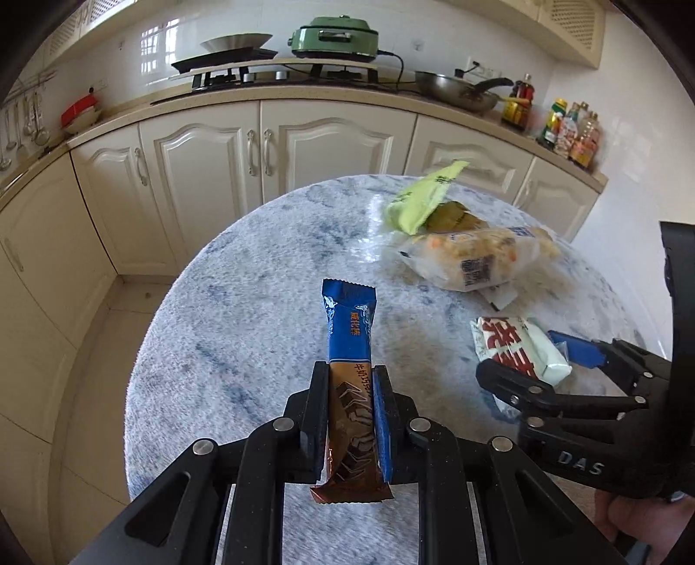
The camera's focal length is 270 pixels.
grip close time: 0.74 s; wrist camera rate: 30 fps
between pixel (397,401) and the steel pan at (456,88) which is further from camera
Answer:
the steel pan at (456,88)
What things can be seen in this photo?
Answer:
There are several packaged snacks on a table, black grippers, part of a hand, pale cabinets, a stove, pans, a green appliance, hanging utensils and some bottles.
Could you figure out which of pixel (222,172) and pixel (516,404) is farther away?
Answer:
pixel (222,172)
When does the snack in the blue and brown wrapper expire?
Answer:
I can't tell the expiry date from this photo.
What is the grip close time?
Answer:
0.74 s
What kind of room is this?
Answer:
A kitchen.
